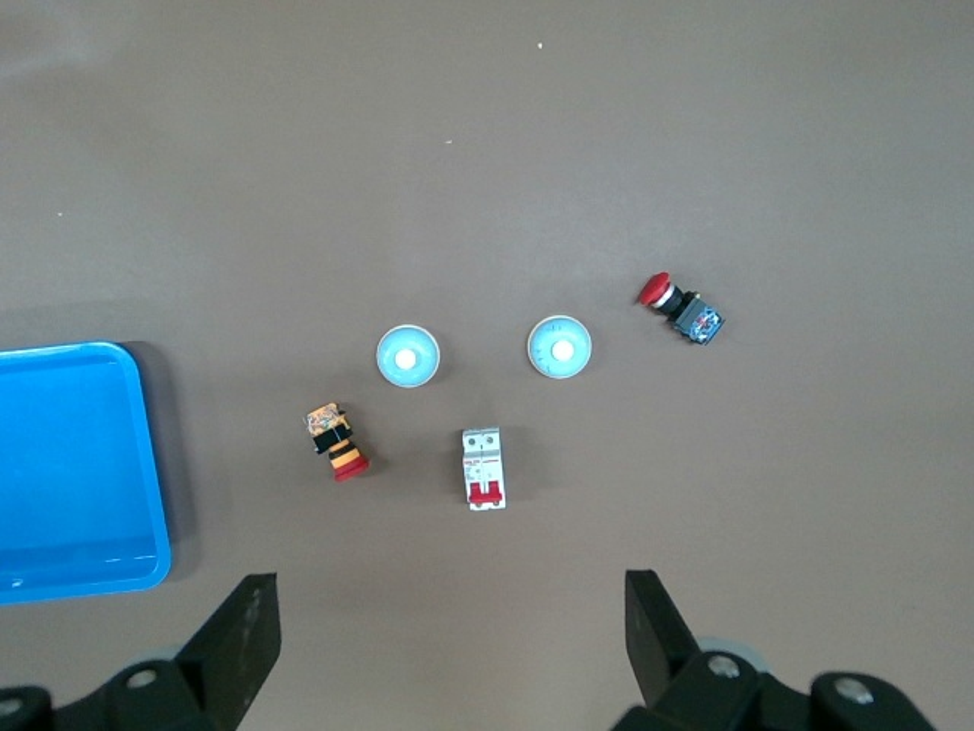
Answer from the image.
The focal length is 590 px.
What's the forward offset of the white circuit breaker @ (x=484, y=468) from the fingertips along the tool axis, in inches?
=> 15.5
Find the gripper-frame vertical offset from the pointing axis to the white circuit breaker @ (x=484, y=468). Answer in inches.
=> down: 3.2
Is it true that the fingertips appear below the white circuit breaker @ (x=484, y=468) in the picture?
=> yes
